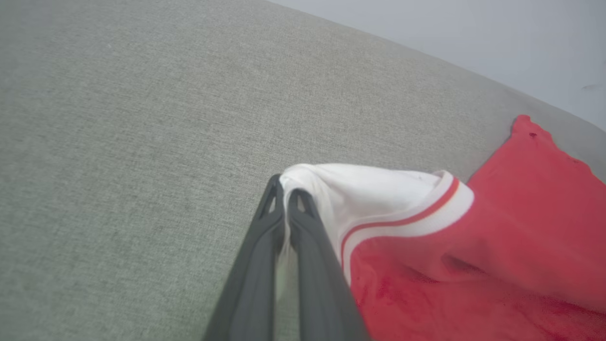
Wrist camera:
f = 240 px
How far into the scene is the surface at (89, 121), counting from the camera, in cm? Roughly is fine.
Answer: ~16 centimetres
I need the actual distance from the surface at (253, 185) to the white cloth @ (368, 194), not the on-screen one. Report lengths in cm. Roughly is fine.
Answer: ~8 centimetres
whats closer to the camera the white cloth @ (368, 194) or the surface at (136, 164)
Answer: The white cloth @ (368, 194)
what is distance of the surface at (334, 151) to the camera
Report lengths in cm. Roughly is fine.
Answer: ~20 centimetres
